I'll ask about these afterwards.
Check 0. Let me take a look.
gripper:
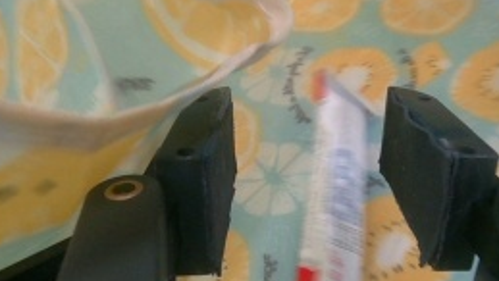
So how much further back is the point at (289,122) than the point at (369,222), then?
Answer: The point at (289,122) sits 3.8 cm further back.
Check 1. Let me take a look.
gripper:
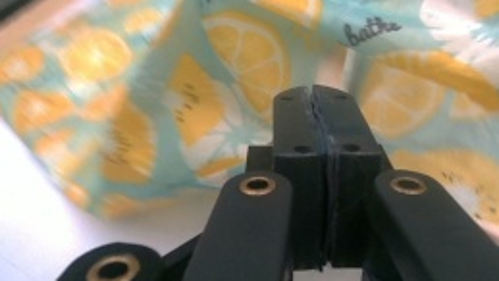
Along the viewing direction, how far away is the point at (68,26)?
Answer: About 36.6 cm from the camera.
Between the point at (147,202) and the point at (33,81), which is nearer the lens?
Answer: Closer: the point at (147,202)
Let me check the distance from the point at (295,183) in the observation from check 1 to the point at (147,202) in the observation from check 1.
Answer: roughly 15.1 cm
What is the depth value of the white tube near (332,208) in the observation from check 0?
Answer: Roughly 16.6 cm from the viewpoint.
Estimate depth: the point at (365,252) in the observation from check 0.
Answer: Somewhere near 15.5 cm.
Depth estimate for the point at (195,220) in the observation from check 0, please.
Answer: 8.3 cm.
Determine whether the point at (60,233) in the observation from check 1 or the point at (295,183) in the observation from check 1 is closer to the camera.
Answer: the point at (295,183) in the observation from check 1
